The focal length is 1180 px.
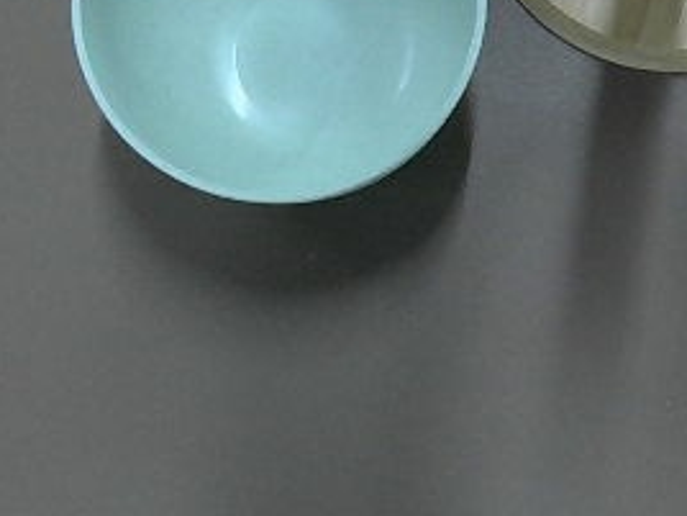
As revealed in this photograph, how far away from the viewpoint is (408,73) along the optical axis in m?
0.424

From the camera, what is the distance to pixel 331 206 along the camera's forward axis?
1.449ft

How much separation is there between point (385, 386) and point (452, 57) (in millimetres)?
119

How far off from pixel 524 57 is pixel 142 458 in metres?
0.201

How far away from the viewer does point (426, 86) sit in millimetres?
409

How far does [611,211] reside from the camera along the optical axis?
42.5 cm

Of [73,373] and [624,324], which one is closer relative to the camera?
[624,324]

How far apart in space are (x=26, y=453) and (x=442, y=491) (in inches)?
5.91

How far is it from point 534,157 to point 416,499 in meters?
0.131

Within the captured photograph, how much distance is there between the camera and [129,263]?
0.450 metres

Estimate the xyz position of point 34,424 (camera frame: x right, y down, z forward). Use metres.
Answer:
(-0.110, 0.061, 0.447)

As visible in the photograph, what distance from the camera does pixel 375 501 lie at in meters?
0.423

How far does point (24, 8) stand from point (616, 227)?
23.5 cm

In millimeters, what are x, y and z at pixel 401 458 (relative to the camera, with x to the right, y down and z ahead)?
(20, 72, 424)

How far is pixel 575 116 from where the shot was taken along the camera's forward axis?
433mm

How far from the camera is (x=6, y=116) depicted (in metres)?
0.466

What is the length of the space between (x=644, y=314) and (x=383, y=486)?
0.370 ft

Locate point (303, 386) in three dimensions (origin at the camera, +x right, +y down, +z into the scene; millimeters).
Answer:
(-14, 46, 433)

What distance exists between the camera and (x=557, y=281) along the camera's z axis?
425 millimetres
